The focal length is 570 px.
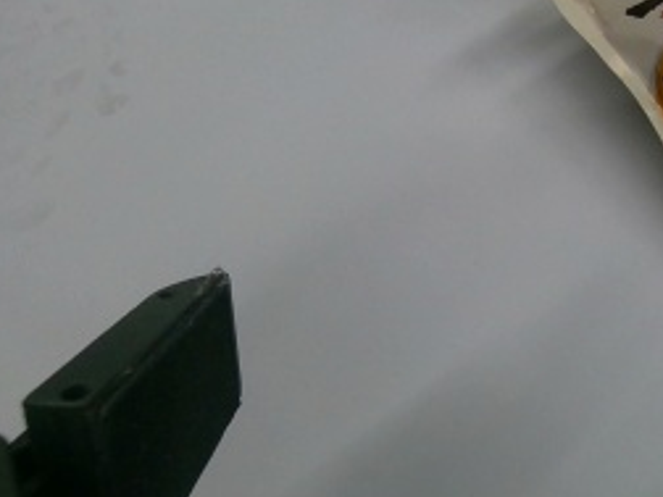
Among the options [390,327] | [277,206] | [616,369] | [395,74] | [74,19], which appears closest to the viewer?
[616,369]

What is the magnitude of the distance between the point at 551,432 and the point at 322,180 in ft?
0.349

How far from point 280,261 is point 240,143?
56 mm

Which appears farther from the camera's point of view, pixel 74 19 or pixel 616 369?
pixel 74 19

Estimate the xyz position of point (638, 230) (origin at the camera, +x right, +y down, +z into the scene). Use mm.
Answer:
(86, -5, 150)

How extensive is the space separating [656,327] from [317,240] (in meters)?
0.099

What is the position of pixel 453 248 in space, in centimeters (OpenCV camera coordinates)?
(3.6, 0.0, 16.3)

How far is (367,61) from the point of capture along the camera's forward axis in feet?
0.722

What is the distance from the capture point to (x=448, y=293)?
0.155 metres

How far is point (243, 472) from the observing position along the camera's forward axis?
0.143 m

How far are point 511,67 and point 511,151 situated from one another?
4.1 centimetres

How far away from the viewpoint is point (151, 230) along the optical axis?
19.7 cm

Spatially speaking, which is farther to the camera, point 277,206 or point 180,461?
point 277,206

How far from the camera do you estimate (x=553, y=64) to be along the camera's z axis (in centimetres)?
19.4

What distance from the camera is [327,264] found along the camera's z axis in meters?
0.171

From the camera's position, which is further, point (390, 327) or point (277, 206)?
point (277, 206)

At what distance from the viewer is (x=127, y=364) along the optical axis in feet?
0.235

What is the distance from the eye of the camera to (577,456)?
12.2 cm

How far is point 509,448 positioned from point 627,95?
0.406 ft

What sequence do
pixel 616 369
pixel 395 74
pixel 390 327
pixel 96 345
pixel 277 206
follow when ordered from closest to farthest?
pixel 96 345 → pixel 616 369 → pixel 390 327 → pixel 277 206 → pixel 395 74

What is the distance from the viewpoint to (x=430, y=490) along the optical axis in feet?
0.419

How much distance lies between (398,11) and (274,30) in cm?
5.2

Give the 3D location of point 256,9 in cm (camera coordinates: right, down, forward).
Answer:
(-3.1, -10.3, 25.7)
